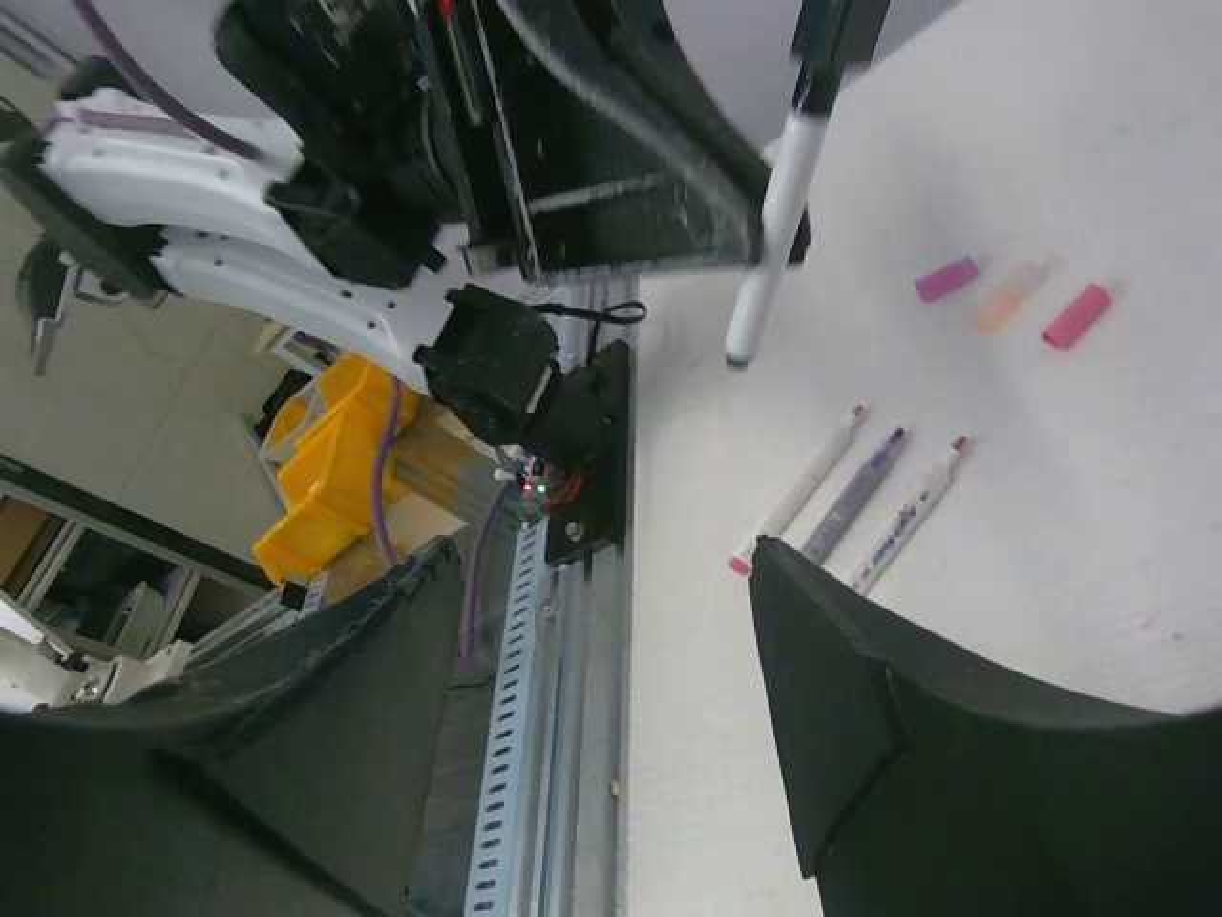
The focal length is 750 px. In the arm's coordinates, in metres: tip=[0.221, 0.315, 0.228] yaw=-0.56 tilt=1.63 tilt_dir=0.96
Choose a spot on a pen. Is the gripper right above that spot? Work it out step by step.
Pen: at (837, 444)
Going straight down, the gripper lands at: (1004, 820)
Gap right in the image ~ -0.015 m
Gap up in the image ~ 0.192 m
Image right, in the arm's axes = (cos(yaw), sin(yaw)) = (cos(-0.56), sin(-0.56)) = (0.847, -0.531)
Image up, in the arm's axes = (-sin(yaw), cos(yaw)) = (0.531, 0.847)
Move = gap right * image right + gap up * image up = -0.015 * (0.847, -0.531) + 0.192 * (0.531, 0.847) = (0.089, 0.171) m
New position = tip + move = (0.221, 0.315) + (0.089, 0.171) = (0.310, 0.486) m
Length of the move = sqrt(0.089**2 + 0.171**2) = 0.193 m
Lined up (within 0.02 m)? 0.193 >= 0.02, so no
